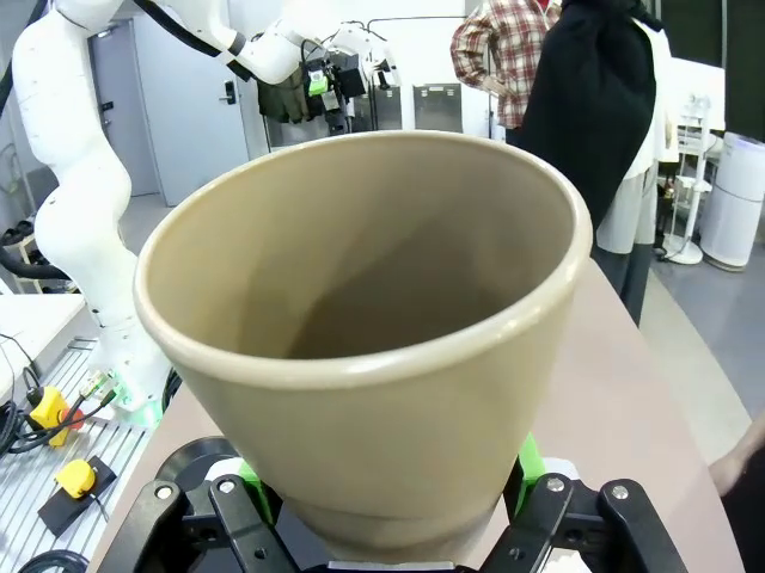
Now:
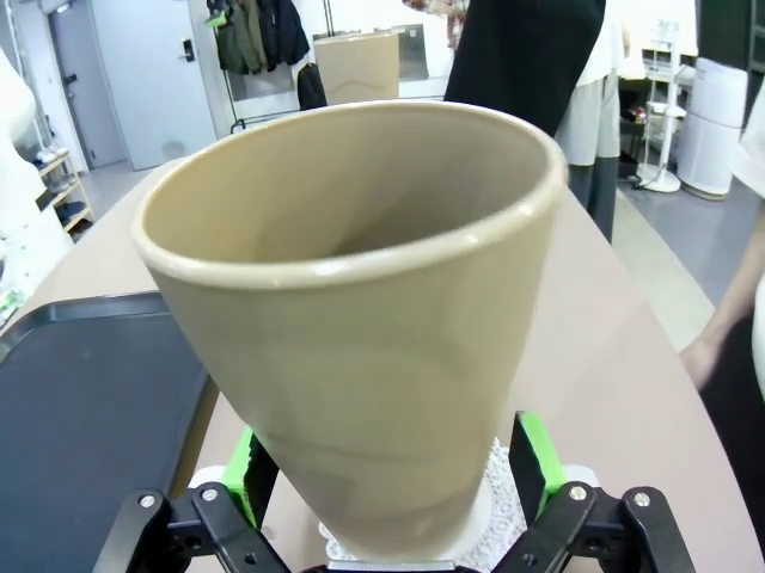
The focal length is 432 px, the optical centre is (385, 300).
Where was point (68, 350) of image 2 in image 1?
hidden
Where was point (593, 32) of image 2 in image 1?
[642, 130]
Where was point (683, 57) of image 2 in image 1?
[711, 132]
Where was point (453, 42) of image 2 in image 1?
[504, 121]
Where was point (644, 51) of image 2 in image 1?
[678, 128]
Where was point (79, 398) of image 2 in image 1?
[294, 539]
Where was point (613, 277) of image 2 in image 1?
[684, 435]
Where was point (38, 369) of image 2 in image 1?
hidden
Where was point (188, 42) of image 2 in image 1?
[230, 84]
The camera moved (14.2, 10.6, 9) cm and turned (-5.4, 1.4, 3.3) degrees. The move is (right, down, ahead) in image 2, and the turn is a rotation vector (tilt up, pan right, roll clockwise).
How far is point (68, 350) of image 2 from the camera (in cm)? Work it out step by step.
Match in image 1: hidden, so can't triangulate
Depth ≈ 28.7 cm
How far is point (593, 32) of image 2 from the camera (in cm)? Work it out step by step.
Match in image 1: (642, 130)
Lens distortion: too large to triangulate
Depth ≈ 102.5 cm
